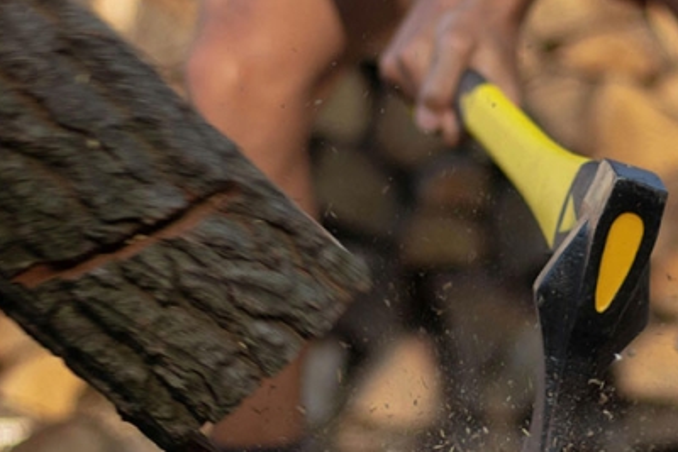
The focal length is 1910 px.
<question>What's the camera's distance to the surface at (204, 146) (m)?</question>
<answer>1.36 m.</answer>
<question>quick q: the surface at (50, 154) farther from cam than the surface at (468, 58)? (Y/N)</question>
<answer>N</answer>
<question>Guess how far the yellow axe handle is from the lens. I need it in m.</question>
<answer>Depth: 1.58 m.</answer>
